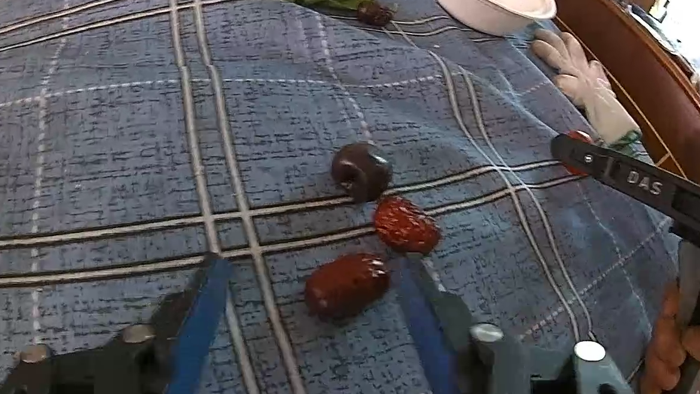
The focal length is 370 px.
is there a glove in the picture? yes, a pale one at the upper right
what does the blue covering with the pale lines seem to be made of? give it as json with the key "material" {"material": "fabric"}
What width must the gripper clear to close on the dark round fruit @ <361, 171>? 1.0 inches.
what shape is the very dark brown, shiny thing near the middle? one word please round
